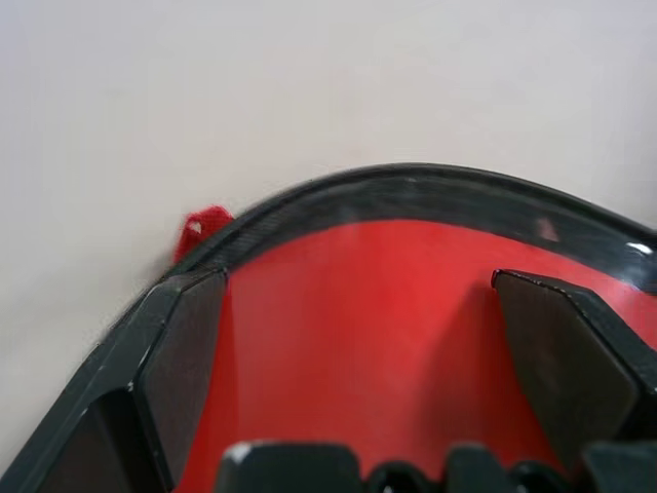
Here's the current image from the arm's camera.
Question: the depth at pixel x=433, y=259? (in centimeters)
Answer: I'd say 11.8cm.

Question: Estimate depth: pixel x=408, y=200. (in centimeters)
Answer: Pixel x=408, y=200 sits about 12.8cm away.

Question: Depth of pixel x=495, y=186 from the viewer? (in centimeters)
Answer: Approximately 13.5cm.

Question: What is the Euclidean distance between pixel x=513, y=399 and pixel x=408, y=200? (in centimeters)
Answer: About 6.4cm, straight-line.

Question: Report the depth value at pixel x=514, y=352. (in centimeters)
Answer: 9.3cm, roughly.

